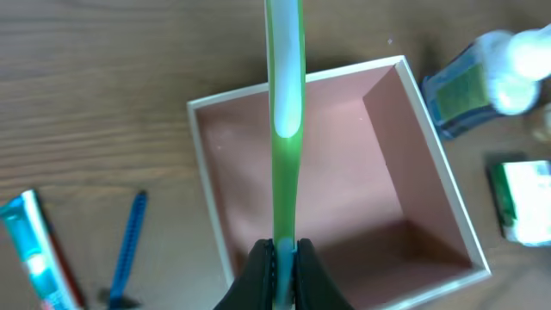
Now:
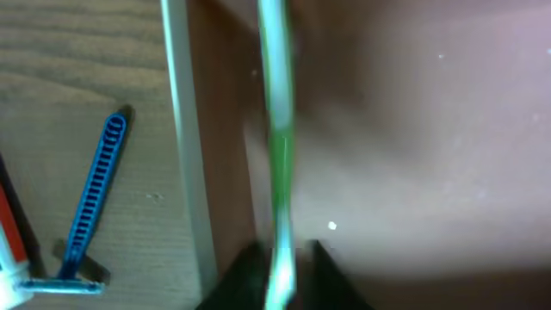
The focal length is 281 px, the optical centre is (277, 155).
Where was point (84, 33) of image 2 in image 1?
[113, 155]
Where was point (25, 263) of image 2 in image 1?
[81, 308]
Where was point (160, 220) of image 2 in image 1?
[172, 256]
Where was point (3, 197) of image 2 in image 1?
[63, 267]
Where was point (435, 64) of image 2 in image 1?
[305, 135]
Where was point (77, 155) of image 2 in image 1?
[112, 228]
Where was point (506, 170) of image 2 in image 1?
[356, 179]
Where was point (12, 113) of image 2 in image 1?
[67, 211]
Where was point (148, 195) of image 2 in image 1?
[162, 242]
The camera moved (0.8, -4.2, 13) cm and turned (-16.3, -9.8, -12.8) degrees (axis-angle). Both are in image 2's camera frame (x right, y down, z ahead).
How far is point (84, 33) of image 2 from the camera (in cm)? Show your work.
In image 1: (113, 155)
Lens distortion: small
Without the rotation = (113, 155) rotated by (16.3, 9.8, 12.8) degrees = (177, 46)
Disparity in x = 177 - 84 = 93 px
Pixels from centre = 177 - 277 = -100 px
Depth = (focal length × move right - pixels from centre × move ahead) / disparity = (281 × 0.8 - (-100) × 13) / 93 = (224.8 - (-1300)) / 93 = 1524.8 / 93 = 16.4 cm
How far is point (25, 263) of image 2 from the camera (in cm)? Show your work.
In image 1: (81, 308)
Lens distortion: small
Without the rotation = (81, 308) rotated by (16.3, 9.8, 12.8) degrees = (142, 174)
Disparity in x = 142 - 25 = 117 px
Pixels from centre = 142 - 277 = -135 px
Depth = (focal length × move right - pixels from centre × move ahead) / disparity = (281 × 0.8 - (-135) × 13) / 117 = (224.8 - (-1755)) / 117 = 1979.8 / 117 = 16.9 cm
